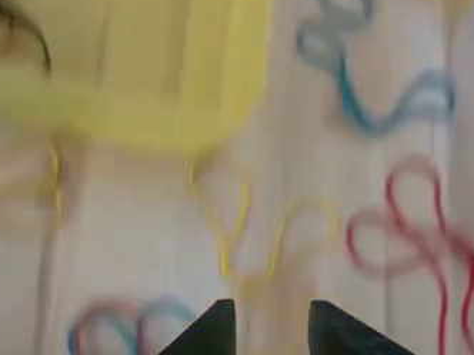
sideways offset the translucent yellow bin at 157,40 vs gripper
Estimate: 5.4 cm left.

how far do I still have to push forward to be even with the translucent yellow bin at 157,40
Estimated 19.4 cm.

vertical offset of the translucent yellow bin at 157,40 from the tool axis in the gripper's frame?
Move the gripper 7.3 cm up.

